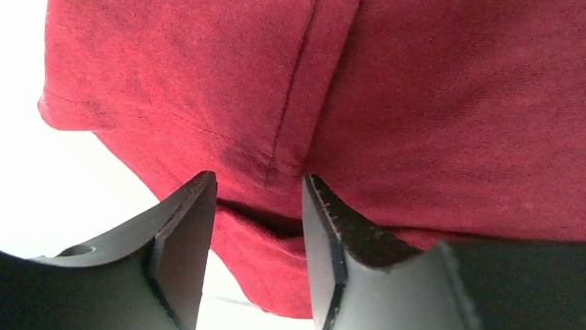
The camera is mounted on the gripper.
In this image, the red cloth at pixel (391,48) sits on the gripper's right.
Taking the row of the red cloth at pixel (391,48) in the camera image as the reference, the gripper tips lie below it.
